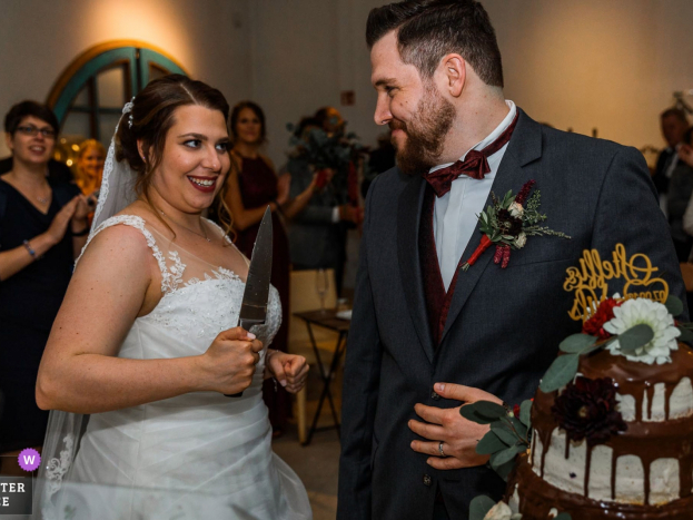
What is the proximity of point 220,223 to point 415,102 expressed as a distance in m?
1.12

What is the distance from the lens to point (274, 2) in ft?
29.0

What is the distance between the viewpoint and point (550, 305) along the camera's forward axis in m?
1.32

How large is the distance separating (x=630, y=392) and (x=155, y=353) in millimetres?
1163

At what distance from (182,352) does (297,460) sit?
2.51 metres

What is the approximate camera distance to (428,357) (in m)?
1.40

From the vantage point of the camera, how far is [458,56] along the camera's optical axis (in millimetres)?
1480

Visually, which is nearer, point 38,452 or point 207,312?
point 207,312

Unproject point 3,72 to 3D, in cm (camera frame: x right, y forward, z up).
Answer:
(-290, 575, 158)

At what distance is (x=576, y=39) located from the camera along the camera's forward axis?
6.54m

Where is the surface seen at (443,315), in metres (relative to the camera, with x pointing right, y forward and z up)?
(0.20, 1.41, -0.12)

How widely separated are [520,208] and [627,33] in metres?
5.68

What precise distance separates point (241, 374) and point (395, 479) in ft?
1.33

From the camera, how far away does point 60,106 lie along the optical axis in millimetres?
6264

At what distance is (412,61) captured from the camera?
59.0 inches

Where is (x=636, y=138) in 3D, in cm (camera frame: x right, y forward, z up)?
(266, 622, 111)

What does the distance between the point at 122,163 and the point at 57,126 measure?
1.44 metres

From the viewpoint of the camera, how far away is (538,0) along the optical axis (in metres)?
6.78

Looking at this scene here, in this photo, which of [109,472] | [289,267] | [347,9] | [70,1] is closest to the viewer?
[109,472]

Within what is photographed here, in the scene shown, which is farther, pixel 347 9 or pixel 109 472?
pixel 347 9

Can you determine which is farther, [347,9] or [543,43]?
[347,9]

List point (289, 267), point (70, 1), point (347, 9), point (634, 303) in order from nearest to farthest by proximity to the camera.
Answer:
1. point (634, 303)
2. point (289, 267)
3. point (70, 1)
4. point (347, 9)

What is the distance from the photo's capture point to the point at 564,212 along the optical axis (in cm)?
135
